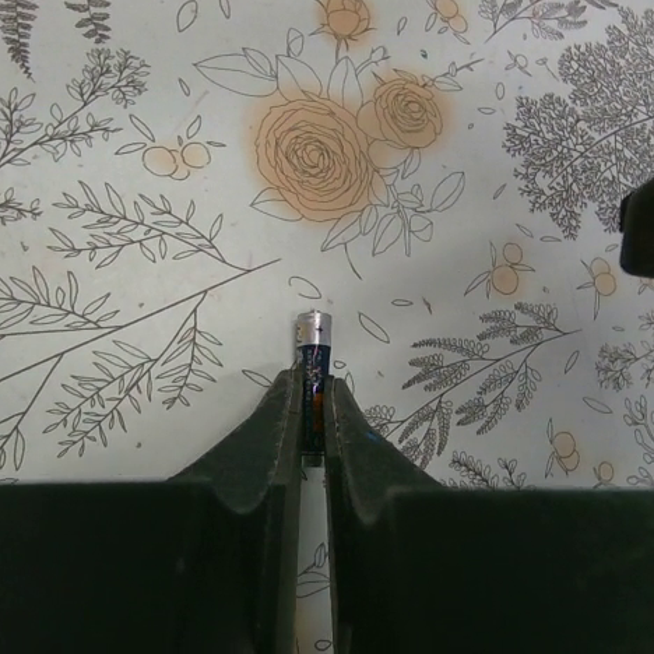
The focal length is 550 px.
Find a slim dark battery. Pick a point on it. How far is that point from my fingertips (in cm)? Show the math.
Where the fingertips would meet: at (313, 390), depth ≈ 14.9 cm
Slim dark battery: at (312, 324), depth ≈ 15.5 cm
Ahead = object depth - fingertip depth = 15.5 - 14.9 = 0.6 cm
Right of the fingertips ≈ 0.0 cm
Down from the fingertips ≈ -1.8 cm
Total distance = √(ahead² + right² + down²) = √(0.6² + 0.0² + (-1.8)²) = 1.9 cm
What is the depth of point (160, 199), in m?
0.15
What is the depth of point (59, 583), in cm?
3.1
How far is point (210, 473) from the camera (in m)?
0.08
